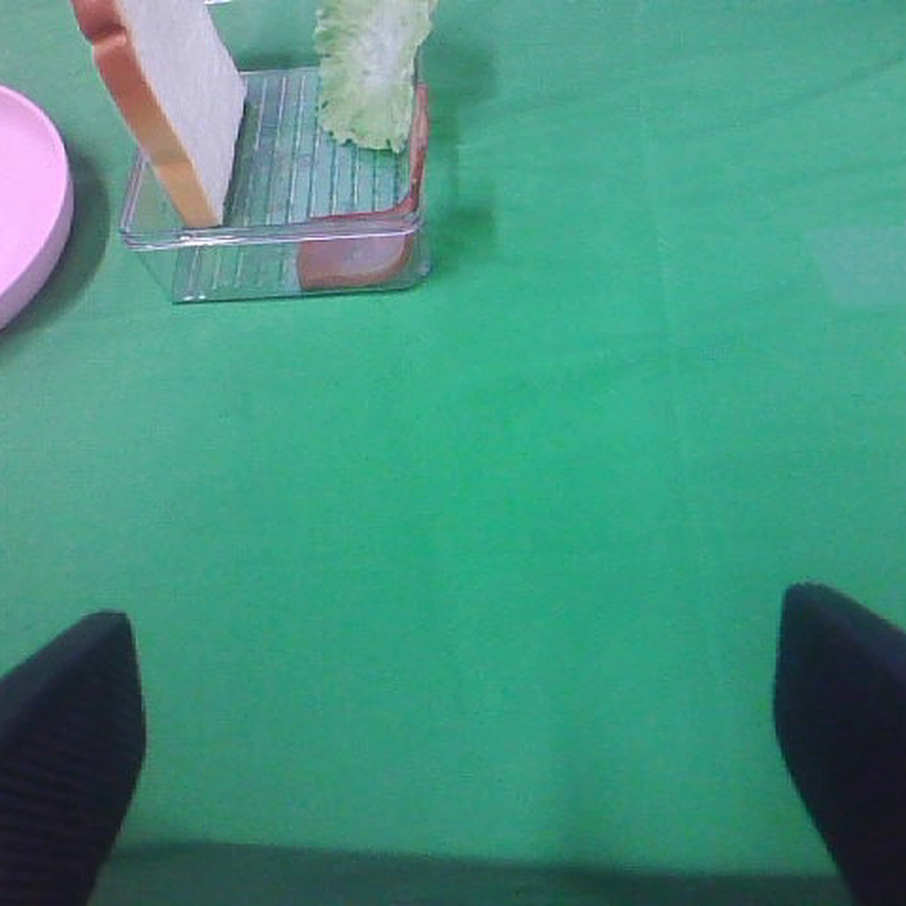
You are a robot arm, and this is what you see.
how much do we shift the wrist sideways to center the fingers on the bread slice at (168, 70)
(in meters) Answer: Left: 0.114 m.
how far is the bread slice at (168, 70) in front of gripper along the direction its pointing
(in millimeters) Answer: 347 mm.
